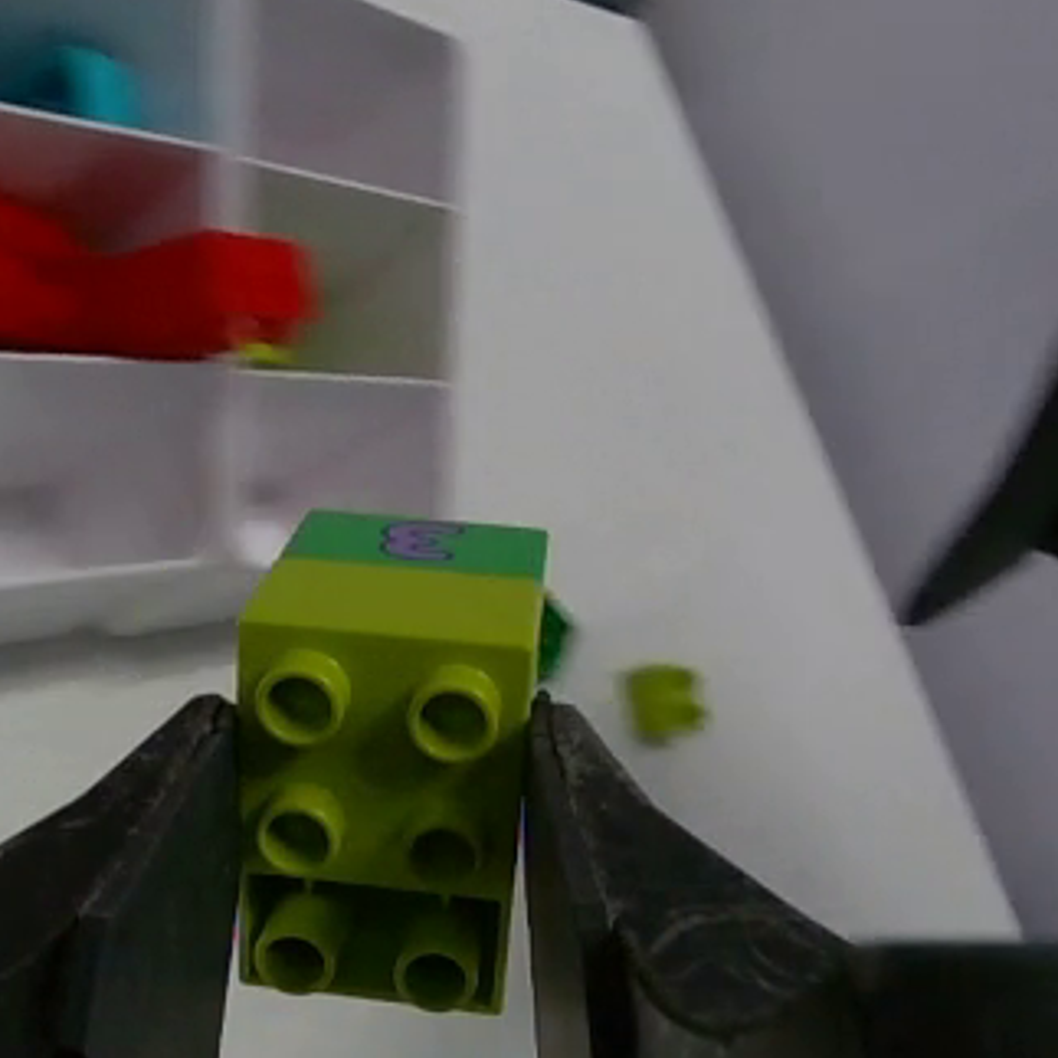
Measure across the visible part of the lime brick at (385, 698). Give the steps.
Actual size ≈ 5.7 cm
Edges: (359, 998), (401, 518)
Size in pixels = √((401 - 359)² + (998 - 518)²) = 482 px
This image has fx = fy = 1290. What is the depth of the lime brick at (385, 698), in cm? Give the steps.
Depth = focal length × actual size / size in pixels = 1290 × 5.7 / 482 = 15.3 cm
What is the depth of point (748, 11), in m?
0.87
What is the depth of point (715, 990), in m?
0.07
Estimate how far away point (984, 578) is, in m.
0.31
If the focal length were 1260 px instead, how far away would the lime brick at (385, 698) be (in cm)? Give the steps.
Depth = focal length × actual size / size in pixels = 1260 × 5.7 / 482 = 14.9 cm
